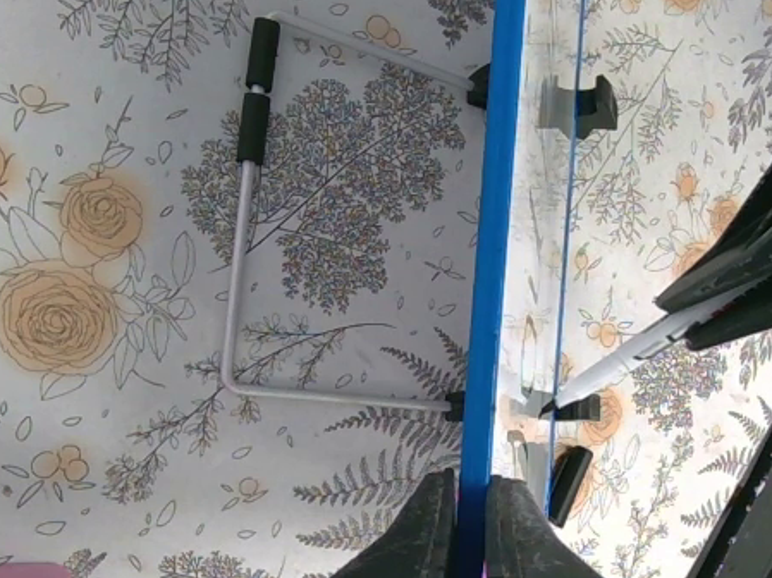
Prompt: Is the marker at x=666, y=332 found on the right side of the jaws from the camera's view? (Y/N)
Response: Y

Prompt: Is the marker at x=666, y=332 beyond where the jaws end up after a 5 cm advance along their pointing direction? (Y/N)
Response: Y

